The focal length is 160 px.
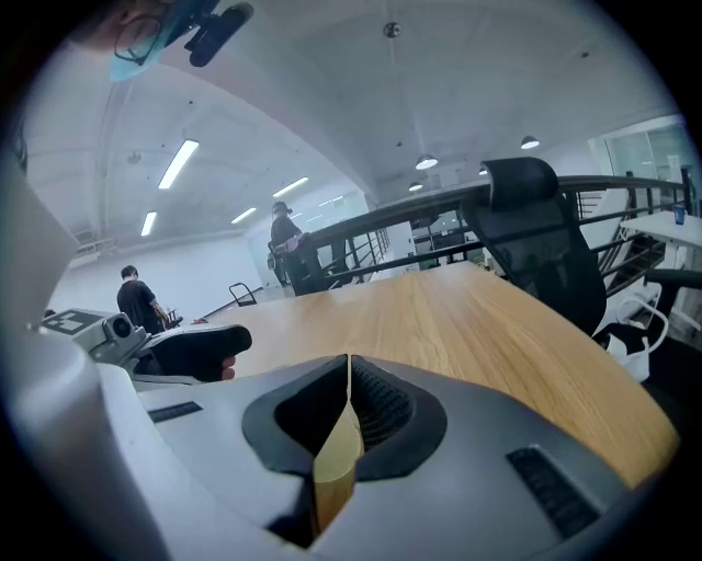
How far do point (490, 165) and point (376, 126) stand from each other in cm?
343.7

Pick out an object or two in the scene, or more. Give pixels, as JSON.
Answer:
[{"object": "black office chair", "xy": [538, 219]}]

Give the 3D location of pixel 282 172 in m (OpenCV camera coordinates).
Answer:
(-1.898, -2.835, 3.877)

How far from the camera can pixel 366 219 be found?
681 millimetres

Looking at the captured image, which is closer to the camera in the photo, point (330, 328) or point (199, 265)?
point (330, 328)

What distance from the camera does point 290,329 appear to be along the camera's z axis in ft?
1.41

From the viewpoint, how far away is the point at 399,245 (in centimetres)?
580.5

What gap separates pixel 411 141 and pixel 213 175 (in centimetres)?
475.3

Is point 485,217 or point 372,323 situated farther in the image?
point 485,217

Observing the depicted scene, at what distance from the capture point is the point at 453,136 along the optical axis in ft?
9.91

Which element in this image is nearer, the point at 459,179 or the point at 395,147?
the point at 395,147

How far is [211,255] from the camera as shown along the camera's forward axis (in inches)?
182.79

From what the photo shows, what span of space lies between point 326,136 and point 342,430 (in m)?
2.26

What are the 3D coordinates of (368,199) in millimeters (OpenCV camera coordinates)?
(494, -2371, 4835)

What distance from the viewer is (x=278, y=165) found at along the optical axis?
139.42 inches

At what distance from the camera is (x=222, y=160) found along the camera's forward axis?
8.173 ft

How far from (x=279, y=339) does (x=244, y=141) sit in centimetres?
389.3

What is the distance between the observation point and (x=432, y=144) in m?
3.36
